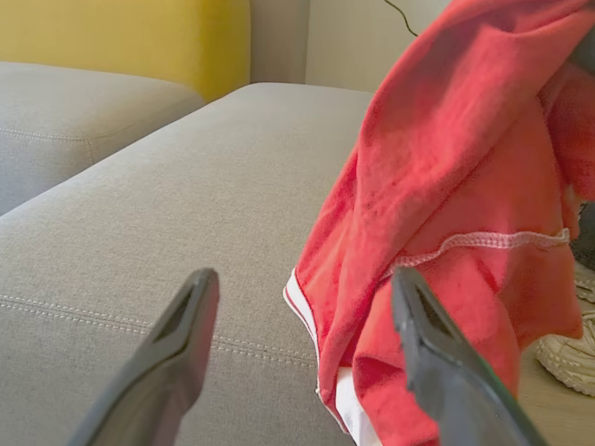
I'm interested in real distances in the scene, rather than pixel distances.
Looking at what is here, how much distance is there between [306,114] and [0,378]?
2.324ft

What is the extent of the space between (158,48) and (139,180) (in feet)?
2.561

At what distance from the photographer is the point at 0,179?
0.864 m

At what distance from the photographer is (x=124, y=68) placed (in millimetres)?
1258

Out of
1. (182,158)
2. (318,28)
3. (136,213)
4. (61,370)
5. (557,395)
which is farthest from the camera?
(318,28)

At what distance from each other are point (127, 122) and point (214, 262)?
1.951ft

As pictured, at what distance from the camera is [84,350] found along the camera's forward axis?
40.4cm

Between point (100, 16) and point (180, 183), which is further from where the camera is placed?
point (100, 16)

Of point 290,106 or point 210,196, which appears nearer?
point 210,196

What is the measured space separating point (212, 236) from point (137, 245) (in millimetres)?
76

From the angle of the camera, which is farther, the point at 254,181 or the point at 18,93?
the point at 18,93

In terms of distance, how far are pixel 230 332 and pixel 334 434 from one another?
0.412ft

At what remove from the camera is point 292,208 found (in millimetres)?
535

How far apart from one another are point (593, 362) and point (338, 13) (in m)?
1.336

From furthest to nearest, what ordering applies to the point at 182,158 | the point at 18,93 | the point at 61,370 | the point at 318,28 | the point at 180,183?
the point at 318,28 → the point at 18,93 → the point at 182,158 → the point at 180,183 → the point at 61,370

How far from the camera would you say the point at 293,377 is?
37.0 centimetres

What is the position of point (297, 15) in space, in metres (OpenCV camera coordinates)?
(0.000, -0.661, 1.394)

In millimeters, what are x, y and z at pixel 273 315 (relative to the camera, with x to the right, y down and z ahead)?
(-21, 82, 389)

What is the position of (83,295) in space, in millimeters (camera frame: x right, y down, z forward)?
(-200, 67, 415)

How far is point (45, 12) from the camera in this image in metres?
1.258

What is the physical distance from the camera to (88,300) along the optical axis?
41.2 centimetres

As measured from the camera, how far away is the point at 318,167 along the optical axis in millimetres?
657

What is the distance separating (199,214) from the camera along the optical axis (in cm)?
51.3
